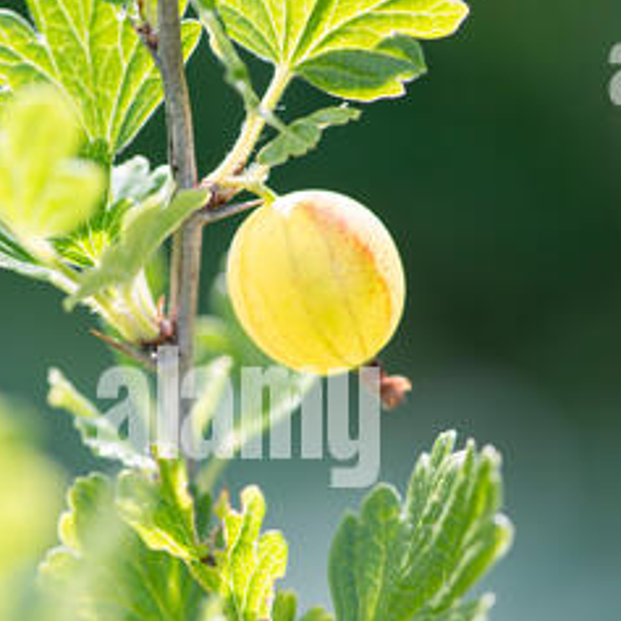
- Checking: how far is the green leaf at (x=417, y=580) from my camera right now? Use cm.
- 18.4 cm or so.
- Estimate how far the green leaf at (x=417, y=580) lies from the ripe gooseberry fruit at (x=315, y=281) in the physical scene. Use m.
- Just about 0.030 m.
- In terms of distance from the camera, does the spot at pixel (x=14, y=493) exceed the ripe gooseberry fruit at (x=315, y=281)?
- No
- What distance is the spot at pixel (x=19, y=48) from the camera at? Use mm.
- I'd say 190 mm.
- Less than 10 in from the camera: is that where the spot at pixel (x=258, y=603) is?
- Yes
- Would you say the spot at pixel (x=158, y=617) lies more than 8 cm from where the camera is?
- Yes
